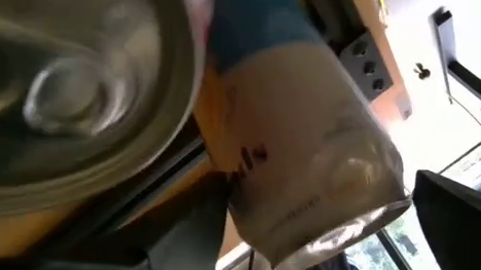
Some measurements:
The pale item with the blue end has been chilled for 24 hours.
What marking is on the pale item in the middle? Small dark marks
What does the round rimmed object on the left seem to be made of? It seems to be made of shiny metal.
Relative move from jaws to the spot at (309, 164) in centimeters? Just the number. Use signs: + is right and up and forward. (-0.4, 1.3, -0.6)
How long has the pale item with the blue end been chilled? It has been chilled for 24 hours.
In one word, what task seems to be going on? Grasping
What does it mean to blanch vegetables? Boil briefly, then cool in ice water
